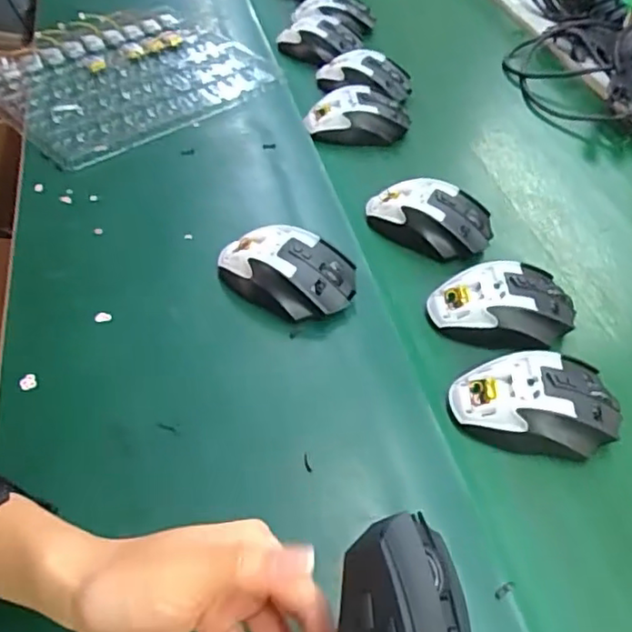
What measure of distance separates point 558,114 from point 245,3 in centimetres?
48.2

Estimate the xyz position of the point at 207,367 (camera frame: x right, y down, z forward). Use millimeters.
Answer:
(-80, 38, 454)

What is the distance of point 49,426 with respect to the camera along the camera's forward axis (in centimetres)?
41.2

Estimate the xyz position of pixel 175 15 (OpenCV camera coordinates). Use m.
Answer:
(-0.192, -0.412, 0.846)

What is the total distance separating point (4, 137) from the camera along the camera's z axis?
1.250m

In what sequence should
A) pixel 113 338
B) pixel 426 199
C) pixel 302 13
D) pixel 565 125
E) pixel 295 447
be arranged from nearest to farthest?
pixel 295 447, pixel 113 338, pixel 426 199, pixel 565 125, pixel 302 13

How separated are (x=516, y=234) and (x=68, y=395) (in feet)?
1.412

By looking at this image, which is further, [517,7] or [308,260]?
[517,7]

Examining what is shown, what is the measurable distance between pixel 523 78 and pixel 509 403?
54.3 cm

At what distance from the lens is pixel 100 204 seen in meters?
0.578

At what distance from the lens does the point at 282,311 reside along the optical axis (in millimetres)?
487

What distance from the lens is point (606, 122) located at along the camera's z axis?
0.741 metres

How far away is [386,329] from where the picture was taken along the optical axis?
510 mm

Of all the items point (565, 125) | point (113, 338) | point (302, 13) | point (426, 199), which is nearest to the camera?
point (113, 338)

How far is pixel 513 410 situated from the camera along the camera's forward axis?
0.422 m

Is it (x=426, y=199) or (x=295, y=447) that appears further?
(x=426, y=199)

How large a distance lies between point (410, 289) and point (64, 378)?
29.4 centimetres

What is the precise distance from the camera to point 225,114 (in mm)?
704

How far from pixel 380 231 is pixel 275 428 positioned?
0.246 meters

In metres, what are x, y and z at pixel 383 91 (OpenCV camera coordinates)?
(0.079, -0.265, 0.732)

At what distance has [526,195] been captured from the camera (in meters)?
0.651

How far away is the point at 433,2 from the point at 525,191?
0.821 meters

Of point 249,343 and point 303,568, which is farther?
point 249,343
